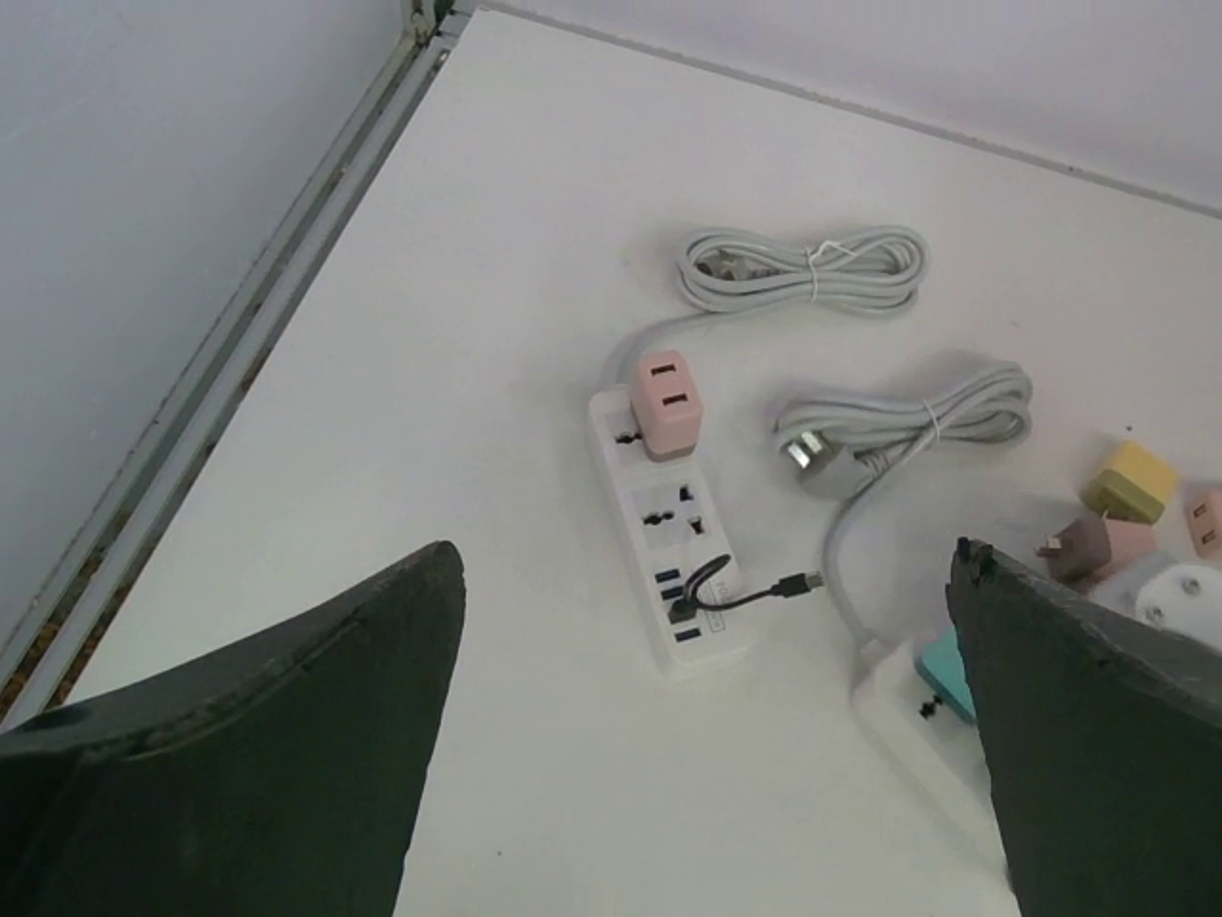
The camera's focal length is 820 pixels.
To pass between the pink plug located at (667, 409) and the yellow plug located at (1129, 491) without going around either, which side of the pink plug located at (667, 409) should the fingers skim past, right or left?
right

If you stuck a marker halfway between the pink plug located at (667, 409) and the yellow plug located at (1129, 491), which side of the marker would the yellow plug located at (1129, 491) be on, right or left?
right

